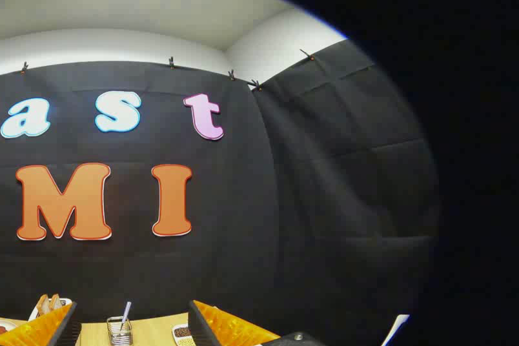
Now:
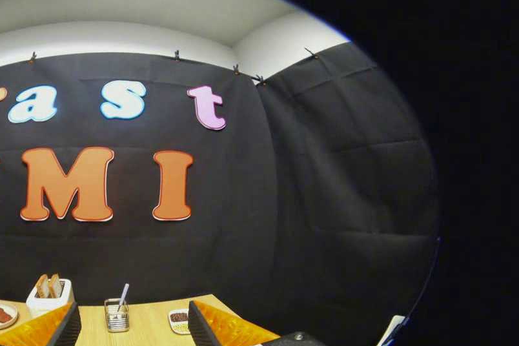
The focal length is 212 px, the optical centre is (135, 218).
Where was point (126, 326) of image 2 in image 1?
[130, 343]
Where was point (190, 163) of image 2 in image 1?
[189, 176]
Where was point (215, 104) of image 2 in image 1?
[212, 113]
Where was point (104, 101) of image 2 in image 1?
[99, 113]
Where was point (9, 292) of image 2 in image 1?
[10, 311]
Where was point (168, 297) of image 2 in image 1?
[171, 312]
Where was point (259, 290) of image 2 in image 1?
[262, 299]
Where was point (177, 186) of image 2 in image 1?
[177, 200]
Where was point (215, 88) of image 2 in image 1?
[211, 95]
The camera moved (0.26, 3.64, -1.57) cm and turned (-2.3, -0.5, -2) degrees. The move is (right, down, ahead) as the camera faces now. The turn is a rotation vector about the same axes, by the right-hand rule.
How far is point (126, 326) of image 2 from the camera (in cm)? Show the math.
In image 1: (130, 343)
Lens distortion: too large to triangulate
Depth: about 54.7 cm
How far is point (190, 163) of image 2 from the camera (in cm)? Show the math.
In image 1: (189, 176)
Lens distortion: too large to triangulate
Depth: about 73.7 cm
